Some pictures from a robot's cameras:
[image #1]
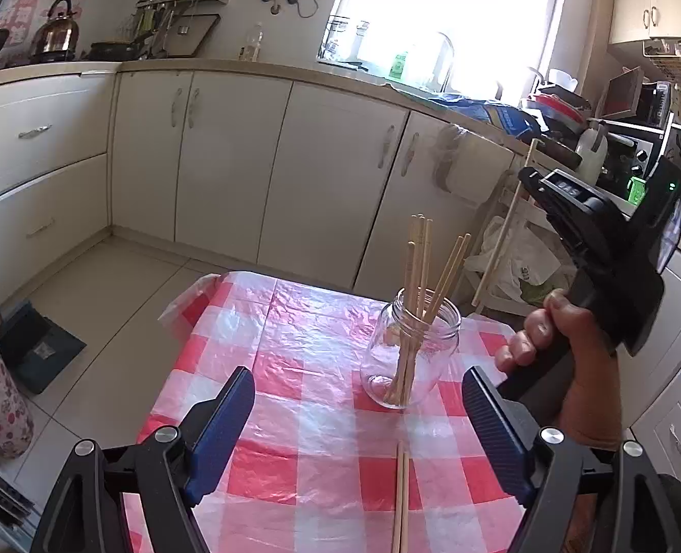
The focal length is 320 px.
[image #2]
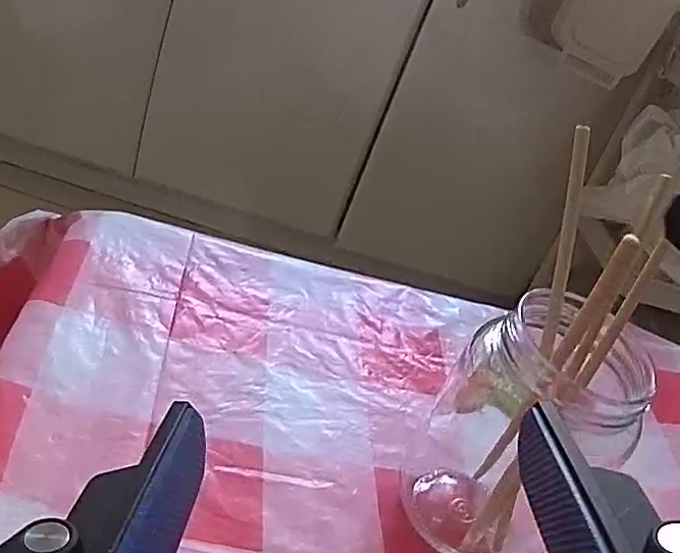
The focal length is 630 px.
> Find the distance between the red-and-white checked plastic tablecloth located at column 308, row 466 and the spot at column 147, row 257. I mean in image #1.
Looks like 119.7 centimeters.
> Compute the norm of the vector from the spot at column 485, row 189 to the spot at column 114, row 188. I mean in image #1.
139.2 centimeters or so.
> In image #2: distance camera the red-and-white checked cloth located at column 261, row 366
Its depth is about 32.6 centimeters.
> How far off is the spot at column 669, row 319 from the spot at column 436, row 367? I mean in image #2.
Roughly 74.8 centimeters.
